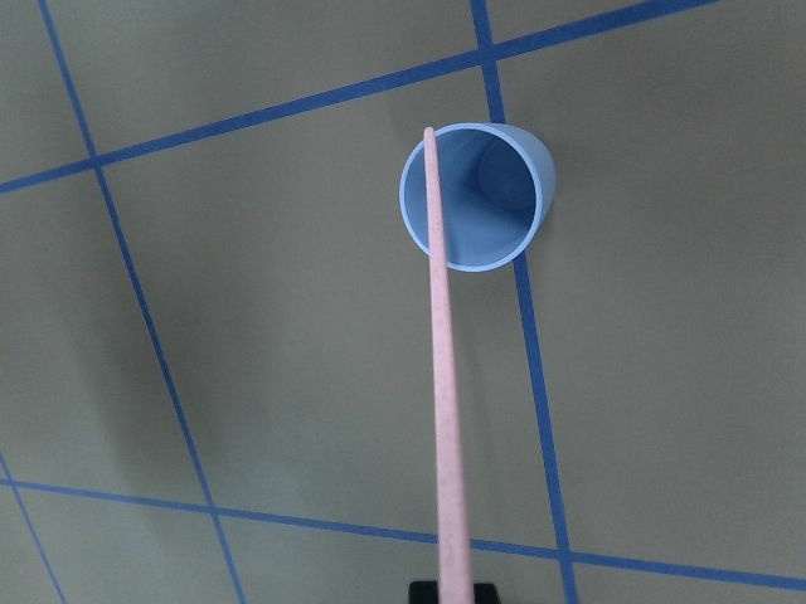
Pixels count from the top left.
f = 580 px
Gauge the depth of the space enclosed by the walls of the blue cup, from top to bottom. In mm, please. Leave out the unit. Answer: 103
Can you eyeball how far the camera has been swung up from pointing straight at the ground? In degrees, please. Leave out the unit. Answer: 32
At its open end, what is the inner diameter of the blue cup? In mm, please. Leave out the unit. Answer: 74
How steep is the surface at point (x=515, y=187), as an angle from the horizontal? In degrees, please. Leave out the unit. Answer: 1
